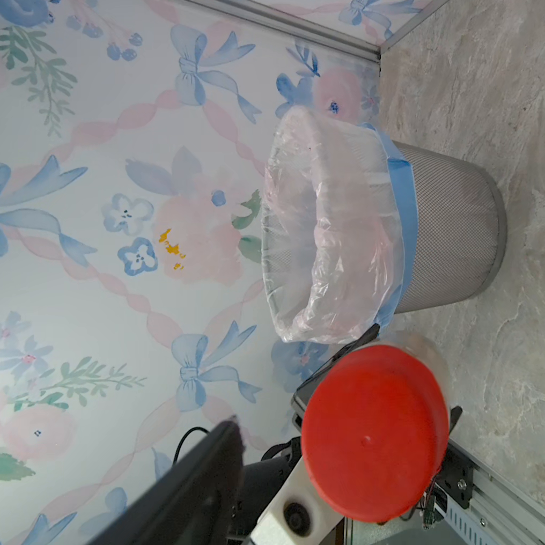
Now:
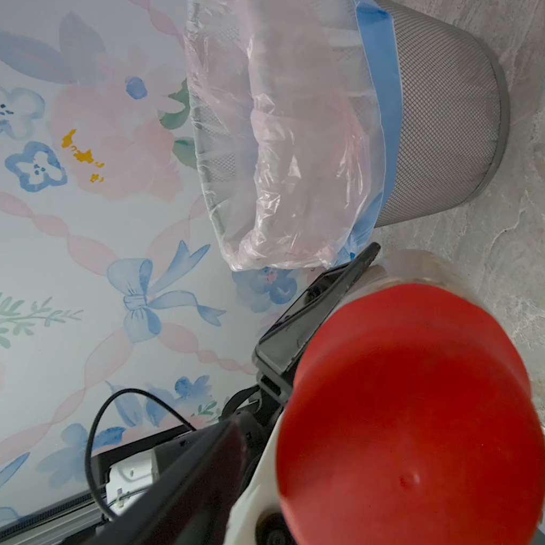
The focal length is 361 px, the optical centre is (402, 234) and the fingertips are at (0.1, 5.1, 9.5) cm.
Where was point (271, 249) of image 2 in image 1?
[316, 324]
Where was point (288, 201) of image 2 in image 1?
[333, 288]
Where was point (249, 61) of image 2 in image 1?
[316, 195]
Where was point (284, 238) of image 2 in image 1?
[327, 316]
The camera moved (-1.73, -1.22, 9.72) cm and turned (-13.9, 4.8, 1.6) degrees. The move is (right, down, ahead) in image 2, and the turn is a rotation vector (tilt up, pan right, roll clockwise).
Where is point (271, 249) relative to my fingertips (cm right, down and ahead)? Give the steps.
In image 1: (316, 324)
Lens distortion: small
Corrected for the turn = (316, 324) rotated by (13.9, -4.8, -1.6) degrees = (288, 238)
Shift in x = 288 - 271 = 17 px
Pixels from centre = 288 - 402 = -114 px
Depth = (focal length * move right - pixels from centre * move ahead) / shift = (361 * (-1.73) - (-114) * 9.72) / 17 = (-624.53 - (-1108.08)) / 17 = 483.55 / 17 = 28.4 cm
Right of the camera = (x - centre x) * depth / focal length = (271 - 402) * 28.4 / 361 = -10.3 cm
Down from the camera = (y - centre y) * depth / focal length = (249 - 234) * 28.4 / 361 = 1.2 cm
Offset = (right, down, depth) - fingertips = (-10.3, 1.2, 28.4) - (0.1, 5.1, 9.5) = (-10.4, -3.9, 18.9) cm
Is that point where the fingertips would close? no
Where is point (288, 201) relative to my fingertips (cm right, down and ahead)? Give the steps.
In image 1: (333, 288)
Lens distortion: small
Corrected for the turn = (333, 288) rotated by (13.9, -4.8, -1.6) degrees = (302, 202)
Shift in x = 302 - 288 = 14 px
Pixels from centre = 302 - 402 = -100 px
Depth = (focal length * move right - pixels from centre * move ahead) / shift = (361 * (-1.73) - (-100) * 9.72) / 14 = (-624.53 - (-972)) / 14 = 347.47 / 14 = 24.8 cm
Right of the camera ≈ -7.8 cm
Down from the camera ≈ -2.1 cm
Offset = (right, down, depth) - fingertips = (-7.8, -2.1, 24.8) - (0.1, 5.1, 9.5) = (-7.9, -7.2, 15.3) cm
Is that point where the fingertips would close? no
